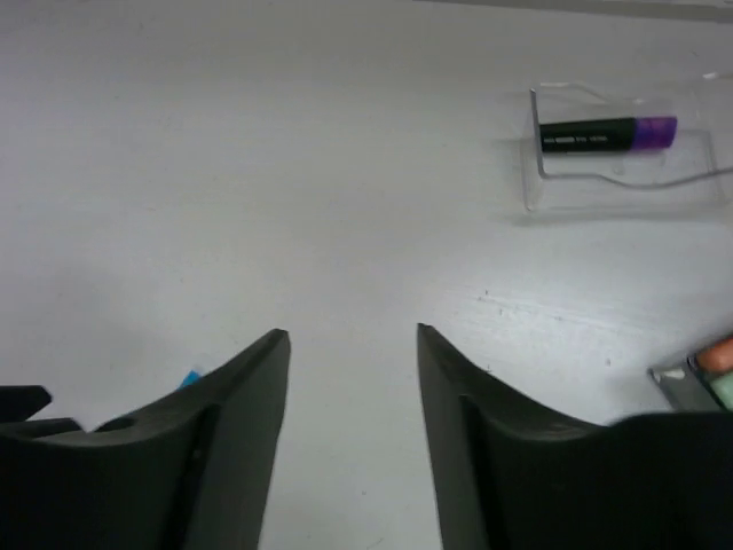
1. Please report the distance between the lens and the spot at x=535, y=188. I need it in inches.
15.0 in
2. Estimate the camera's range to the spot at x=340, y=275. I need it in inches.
15.1 in
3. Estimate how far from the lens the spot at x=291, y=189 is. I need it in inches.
16.3 in
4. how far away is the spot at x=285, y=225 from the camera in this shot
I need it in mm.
405 mm
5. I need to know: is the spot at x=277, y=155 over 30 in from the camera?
no
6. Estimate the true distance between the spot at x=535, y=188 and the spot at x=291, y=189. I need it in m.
0.214 m
